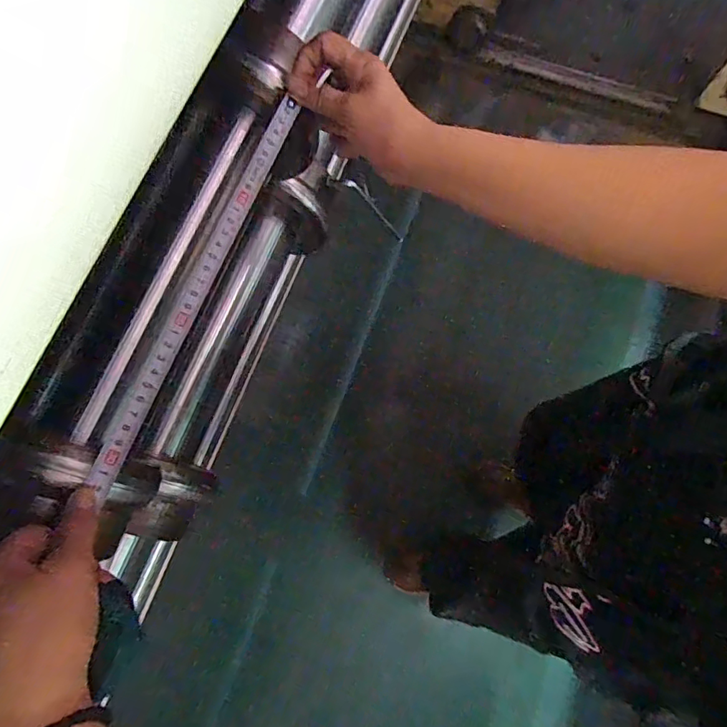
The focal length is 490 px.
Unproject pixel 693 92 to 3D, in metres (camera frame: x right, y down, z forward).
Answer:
(0.871, -0.714, 1.295)

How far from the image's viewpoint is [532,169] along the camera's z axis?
1.142 ft

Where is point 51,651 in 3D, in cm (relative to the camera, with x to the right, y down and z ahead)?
(-15.1, 13.9, 23.7)

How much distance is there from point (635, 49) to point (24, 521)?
5.915ft

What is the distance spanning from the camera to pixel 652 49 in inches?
55.47

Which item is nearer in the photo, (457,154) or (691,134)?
(457,154)

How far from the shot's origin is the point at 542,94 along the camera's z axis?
141.8 centimetres

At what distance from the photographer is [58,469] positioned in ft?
0.99

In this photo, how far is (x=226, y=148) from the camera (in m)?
0.39

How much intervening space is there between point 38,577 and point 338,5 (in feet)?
3.17

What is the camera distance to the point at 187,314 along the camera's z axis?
1.118ft

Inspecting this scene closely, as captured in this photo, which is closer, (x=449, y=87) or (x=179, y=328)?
(x=179, y=328)

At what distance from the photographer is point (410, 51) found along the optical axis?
1.39 metres

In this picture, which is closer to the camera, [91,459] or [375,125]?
[91,459]

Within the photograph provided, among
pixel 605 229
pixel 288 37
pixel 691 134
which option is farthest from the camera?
pixel 691 134

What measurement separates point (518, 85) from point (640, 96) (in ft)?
1.08

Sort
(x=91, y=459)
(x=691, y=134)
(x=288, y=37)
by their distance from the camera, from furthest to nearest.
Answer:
(x=691, y=134) → (x=288, y=37) → (x=91, y=459)

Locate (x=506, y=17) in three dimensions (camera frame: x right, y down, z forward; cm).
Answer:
(38.8, -93.9, 133.0)

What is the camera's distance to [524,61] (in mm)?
1377

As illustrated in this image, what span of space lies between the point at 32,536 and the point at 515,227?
375 mm

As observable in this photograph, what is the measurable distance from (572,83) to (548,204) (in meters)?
1.32

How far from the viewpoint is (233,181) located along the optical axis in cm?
39.4

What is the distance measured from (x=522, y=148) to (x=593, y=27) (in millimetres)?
1447
